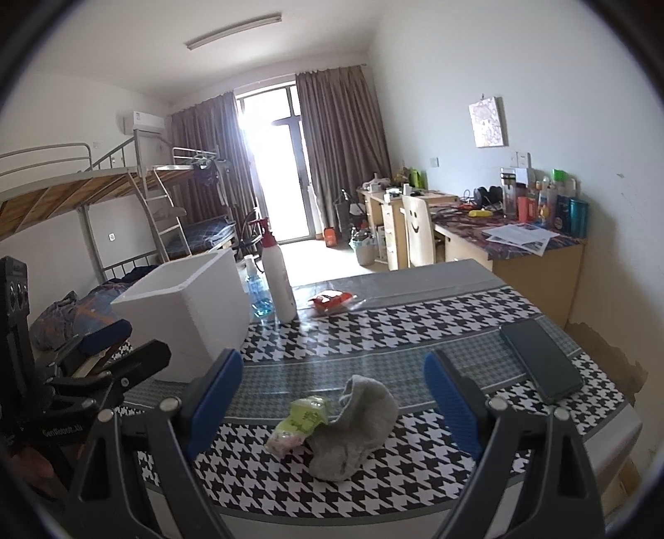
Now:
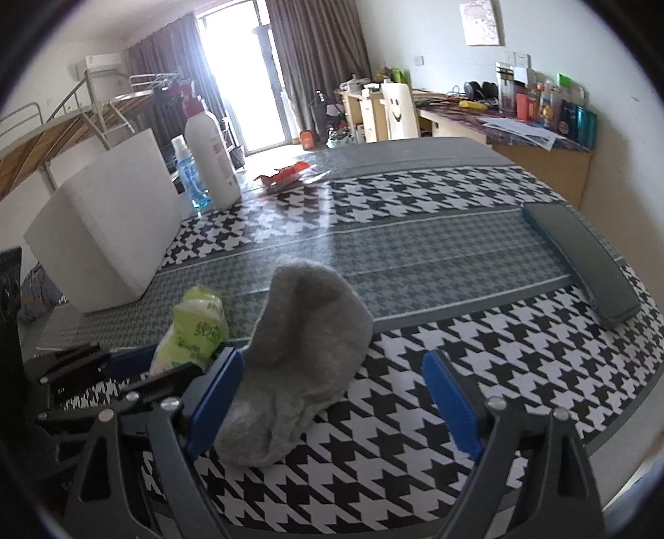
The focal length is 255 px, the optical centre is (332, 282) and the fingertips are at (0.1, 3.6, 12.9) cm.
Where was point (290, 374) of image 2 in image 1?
[355, 435]
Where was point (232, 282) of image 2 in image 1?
[306, 382]
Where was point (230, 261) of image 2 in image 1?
[302, 367]
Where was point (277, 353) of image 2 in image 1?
[348, 424]
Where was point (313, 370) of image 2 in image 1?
[368, 432]
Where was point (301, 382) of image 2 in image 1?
[361, 438]
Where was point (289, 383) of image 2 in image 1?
[355, 439]
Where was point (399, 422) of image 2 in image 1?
[412, 457]
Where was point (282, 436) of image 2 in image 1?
[352, 464]
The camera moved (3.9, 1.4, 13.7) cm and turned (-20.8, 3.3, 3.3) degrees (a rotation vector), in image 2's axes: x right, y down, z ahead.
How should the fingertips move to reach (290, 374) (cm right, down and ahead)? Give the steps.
Match in image 1: (355, 435)
Lens distortion: too large to triangulate
Estimated depth ≈ 13.3 cm
Right of the camera ≈ -2.3 cm
Down from the camera ≈ 5.1 cm
Offset = (right, down, depth) - fingertips = (-2.3, 5.1, 13.3) - (0.1, 3.6, 12.9) = (-2.4, 1.5, 0.4) cm
Between the fingers? maybe
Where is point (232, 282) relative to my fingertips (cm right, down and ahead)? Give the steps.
Match in image 1: (306, 382)
Lens distortion: too large to triangulate
Estimated depth ≈ 21.5 cm
Right of the camera ≈ -8.9 cm
Down from the camera ≈ 0.0 cm
Offset = (right, down, depth) - fingertips = (-8.9, 0.0, 21.5) - (0.1, 3.6, 12.9) = (-9.0, -3.6, 8.6) cm
Between the fingers? no
